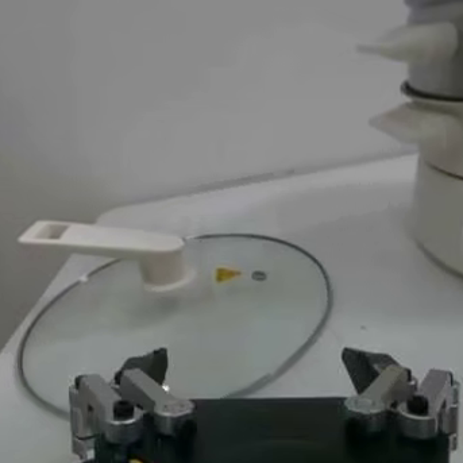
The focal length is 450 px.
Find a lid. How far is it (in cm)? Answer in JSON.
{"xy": [239, 321], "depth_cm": 37.1}
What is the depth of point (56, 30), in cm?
61.8
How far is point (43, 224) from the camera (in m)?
0.397
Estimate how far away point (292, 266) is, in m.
0.439
